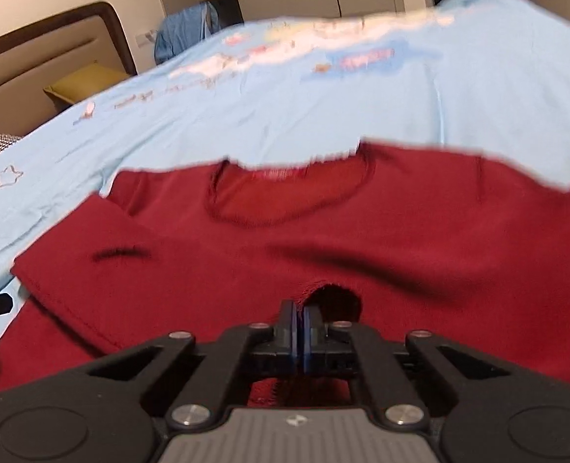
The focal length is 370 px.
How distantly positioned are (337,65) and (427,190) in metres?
0.543

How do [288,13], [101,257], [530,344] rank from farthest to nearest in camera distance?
[288,13] > [101,257] > [530,344]

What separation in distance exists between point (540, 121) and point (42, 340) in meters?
0.540

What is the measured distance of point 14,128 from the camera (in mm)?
1428

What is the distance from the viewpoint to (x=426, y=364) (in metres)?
0.077

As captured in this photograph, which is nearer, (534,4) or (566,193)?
(566,193)

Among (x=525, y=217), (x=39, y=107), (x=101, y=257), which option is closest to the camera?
(x=525, y=217)

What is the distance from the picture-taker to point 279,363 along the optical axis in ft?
0.308

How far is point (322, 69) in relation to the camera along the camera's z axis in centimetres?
69.2

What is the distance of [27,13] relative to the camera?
1528 mm

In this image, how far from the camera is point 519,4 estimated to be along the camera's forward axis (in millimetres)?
764

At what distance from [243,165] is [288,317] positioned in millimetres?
321

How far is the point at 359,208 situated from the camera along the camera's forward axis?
0.263 metres

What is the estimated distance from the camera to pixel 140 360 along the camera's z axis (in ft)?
0.262

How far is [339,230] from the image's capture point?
0.819 ft

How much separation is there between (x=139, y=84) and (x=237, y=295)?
120.7 cm

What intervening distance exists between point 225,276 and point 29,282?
212 mm

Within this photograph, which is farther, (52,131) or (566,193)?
(52,131)

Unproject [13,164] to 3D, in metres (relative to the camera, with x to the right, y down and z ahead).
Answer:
(-0.705, -0.168, 0.742)

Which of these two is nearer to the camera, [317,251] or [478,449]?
[478,449]

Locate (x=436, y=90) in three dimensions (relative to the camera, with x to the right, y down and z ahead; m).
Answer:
(0.210, -0.197, 0.450)

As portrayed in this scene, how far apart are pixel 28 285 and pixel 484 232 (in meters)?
0.379

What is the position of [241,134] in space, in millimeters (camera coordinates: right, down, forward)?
(-62, -134, 495)
